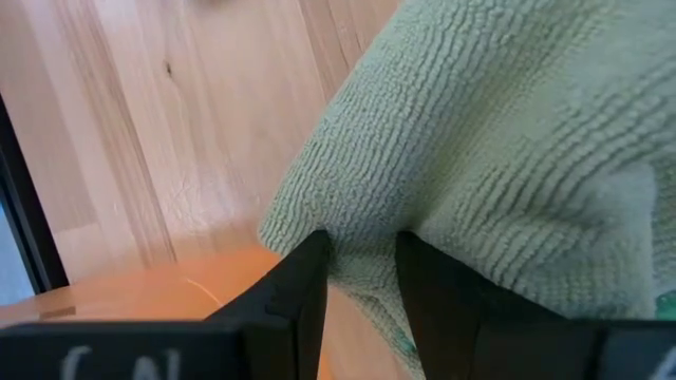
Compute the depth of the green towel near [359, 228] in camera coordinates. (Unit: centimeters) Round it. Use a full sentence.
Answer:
The green towel near [359, 228] sits 10 centimeters from the camera.
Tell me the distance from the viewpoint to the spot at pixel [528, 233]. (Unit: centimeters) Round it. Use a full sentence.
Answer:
The distance between the lens and the spot at pixel [528, 233] is 8 centimeters.
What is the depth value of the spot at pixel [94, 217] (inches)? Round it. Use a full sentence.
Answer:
Measured from the camera, the spot at pixel [94, 217] is 7 inches away.
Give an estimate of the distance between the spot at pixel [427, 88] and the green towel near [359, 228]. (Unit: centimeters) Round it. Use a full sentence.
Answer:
The straight-line distance between the spot at pixel [427, 88] and the green towel near [359, 228] is 4 centimeters.
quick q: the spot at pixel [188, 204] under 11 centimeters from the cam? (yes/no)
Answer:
no
